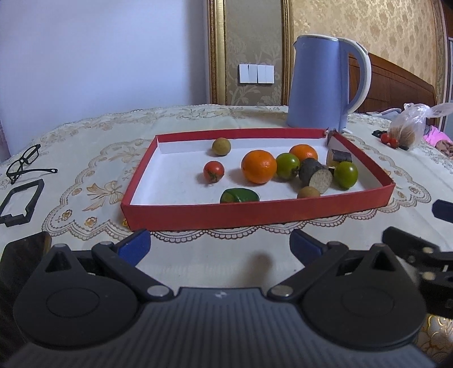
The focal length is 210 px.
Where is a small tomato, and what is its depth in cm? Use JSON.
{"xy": [214, 170], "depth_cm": 25.6}
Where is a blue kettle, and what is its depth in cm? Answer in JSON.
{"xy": [326, 85], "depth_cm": 37.7}
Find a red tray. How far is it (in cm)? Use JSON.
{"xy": [255, 211], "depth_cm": 19.1}
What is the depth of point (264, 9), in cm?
72.2
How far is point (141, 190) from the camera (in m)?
0.24
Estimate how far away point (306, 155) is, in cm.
27.2
